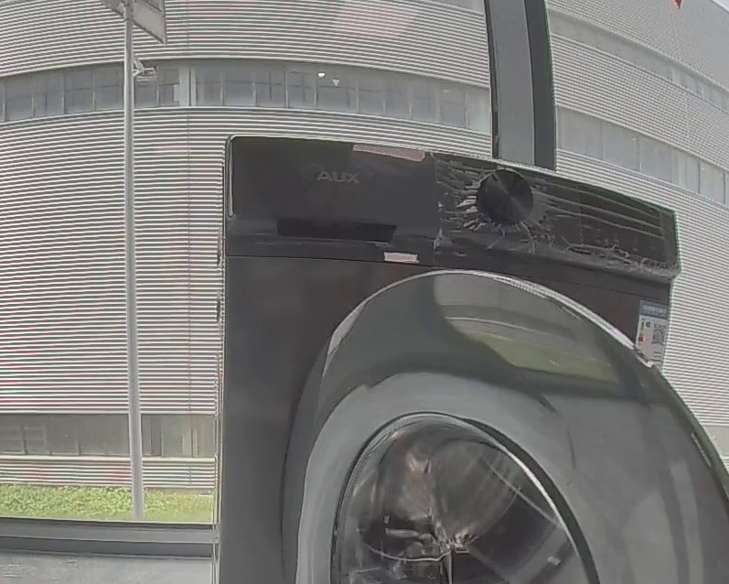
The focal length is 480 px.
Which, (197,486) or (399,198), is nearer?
(399,198)

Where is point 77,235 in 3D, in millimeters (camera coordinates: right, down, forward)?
(-644, -165, 993)

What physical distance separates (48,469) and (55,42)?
3.571ft

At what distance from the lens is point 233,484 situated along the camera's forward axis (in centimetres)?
46.7

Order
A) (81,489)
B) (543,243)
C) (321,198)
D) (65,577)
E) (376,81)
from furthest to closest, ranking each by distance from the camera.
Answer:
1. (376,81)
2. (81,489)
3. (65,577)
4. (543,243)
5. (321,198)

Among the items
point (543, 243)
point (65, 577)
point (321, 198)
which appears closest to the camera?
point (321, 198)

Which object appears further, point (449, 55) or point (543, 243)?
point (449, 55)

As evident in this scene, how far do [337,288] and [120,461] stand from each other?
0.875 meters

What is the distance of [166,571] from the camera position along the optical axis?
0.922 meters

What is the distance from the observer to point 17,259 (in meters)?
0.945

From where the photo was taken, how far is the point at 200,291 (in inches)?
42.60

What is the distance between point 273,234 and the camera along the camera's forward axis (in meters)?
0.475

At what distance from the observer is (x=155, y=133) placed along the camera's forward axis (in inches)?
41.30

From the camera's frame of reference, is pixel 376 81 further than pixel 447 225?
Yes

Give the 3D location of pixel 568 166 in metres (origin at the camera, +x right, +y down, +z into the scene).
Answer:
(0.546, -0.343, 1.331)

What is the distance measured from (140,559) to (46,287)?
0.729 m

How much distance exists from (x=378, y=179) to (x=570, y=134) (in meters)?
1.050

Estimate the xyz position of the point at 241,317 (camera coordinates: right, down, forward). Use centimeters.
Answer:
(-12.0, 2.3, 46.9)

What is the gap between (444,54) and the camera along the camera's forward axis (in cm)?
126.6

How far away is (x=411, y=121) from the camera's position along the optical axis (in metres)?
1.235

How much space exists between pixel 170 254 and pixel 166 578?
776 millimetres

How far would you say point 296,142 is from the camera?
0.486m

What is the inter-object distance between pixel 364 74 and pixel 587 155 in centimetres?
62.9
